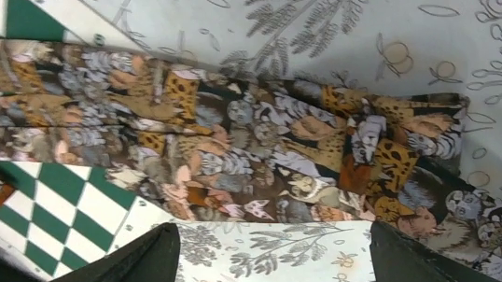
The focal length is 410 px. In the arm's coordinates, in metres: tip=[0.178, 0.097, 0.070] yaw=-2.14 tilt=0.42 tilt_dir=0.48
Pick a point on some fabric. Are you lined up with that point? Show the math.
Fabric: at (271, 152)
Where the gripper would land: (313, 159)
Offset right in the picture ~ -0.021 m
Offset up in the picture ~ -0.002 m
Picture right, in the arm's axes = (cos(yaw), sin(yaw)) = (cos(-2.14), sin(-2.14)) = (-0.539, -0.842)
Picture up, in the arm's axes = (-sin(yaw), cos(yaw)) = (0.842, -0.539)
Move = offset right * picture right + offset up * picture up = -0.021 * (-0.539, -0.842) + (-0.002) * (0.842, -0.539) = (0.010, 0.019) m
New position = tip + move = (0.178, 0.097) + (0.010, 0.019) = (0.188, 0.116) m
Length of the move = sqrt(0.010**2 + 0.019**2) = 0.021 m
Lined up (within 0.02 m)? 0.021 >= 0.02, so no
